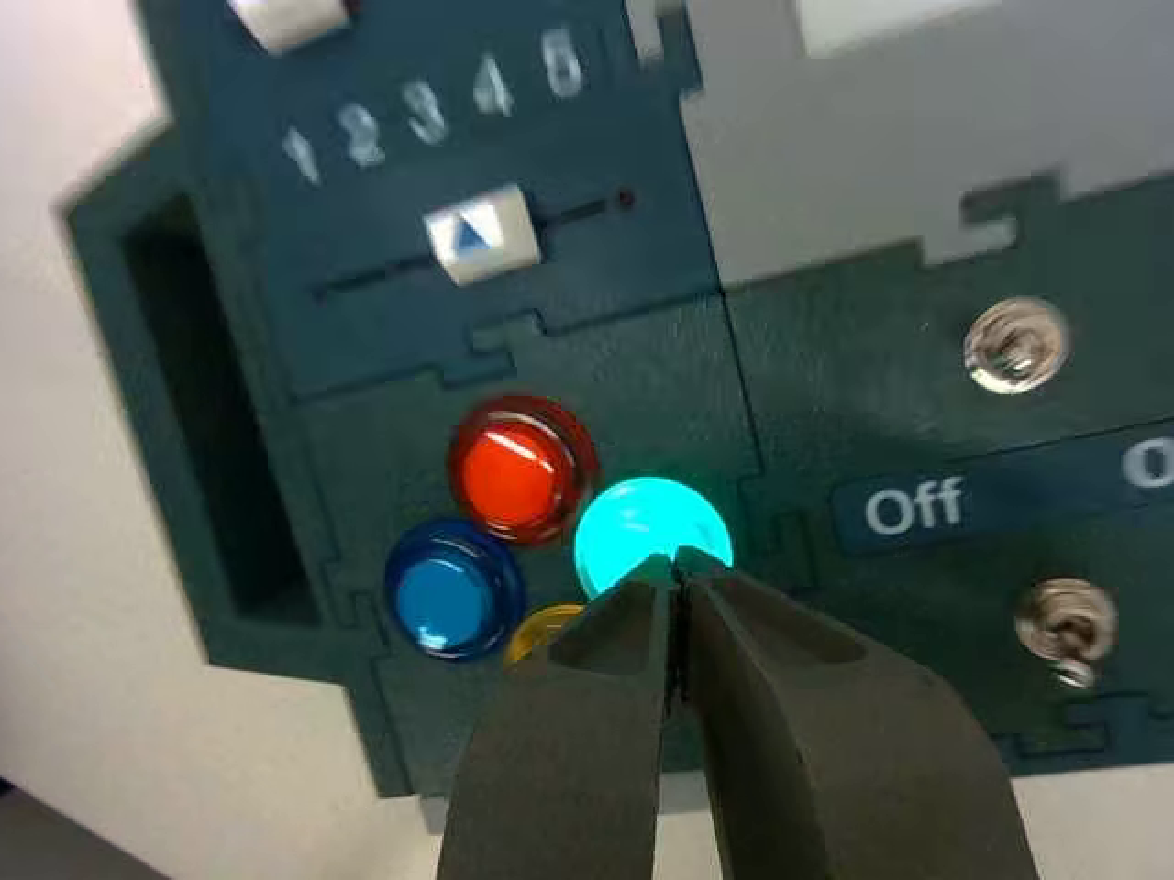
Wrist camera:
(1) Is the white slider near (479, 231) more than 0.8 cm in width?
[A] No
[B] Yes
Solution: [B]
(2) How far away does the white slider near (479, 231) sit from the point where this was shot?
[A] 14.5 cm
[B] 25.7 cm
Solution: [A]
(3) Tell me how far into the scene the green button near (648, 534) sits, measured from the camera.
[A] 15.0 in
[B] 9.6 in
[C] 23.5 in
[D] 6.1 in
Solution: [D]
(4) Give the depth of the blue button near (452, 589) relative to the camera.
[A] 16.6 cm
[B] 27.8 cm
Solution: [A]
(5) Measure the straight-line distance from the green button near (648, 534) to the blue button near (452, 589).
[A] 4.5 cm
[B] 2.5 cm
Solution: [A]
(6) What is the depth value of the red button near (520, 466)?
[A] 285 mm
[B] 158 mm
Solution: [B]
